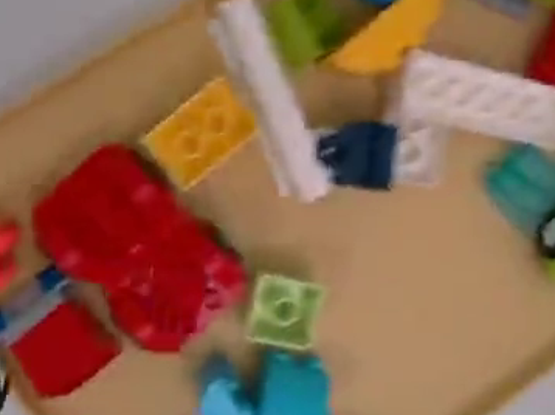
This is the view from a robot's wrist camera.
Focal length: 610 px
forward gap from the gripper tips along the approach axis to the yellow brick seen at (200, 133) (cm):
18.6
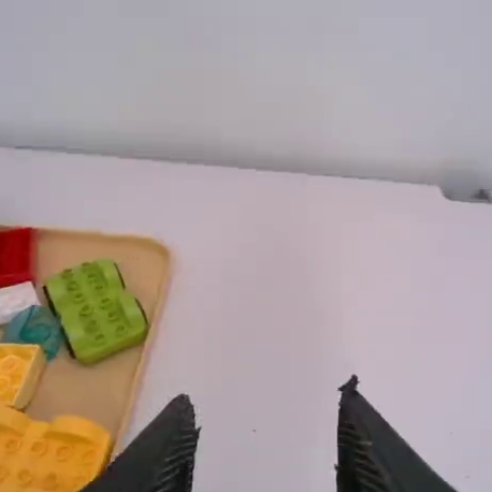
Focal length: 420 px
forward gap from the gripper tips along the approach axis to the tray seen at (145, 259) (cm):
30.1
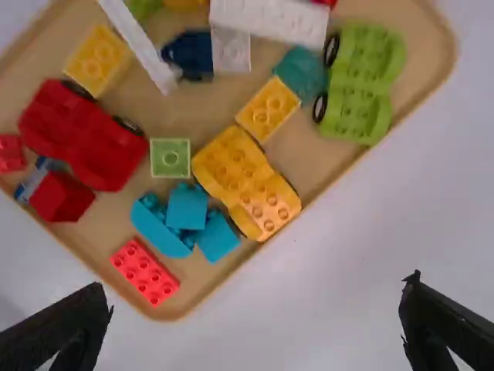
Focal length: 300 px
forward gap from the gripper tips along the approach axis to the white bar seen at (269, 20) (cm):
20.3
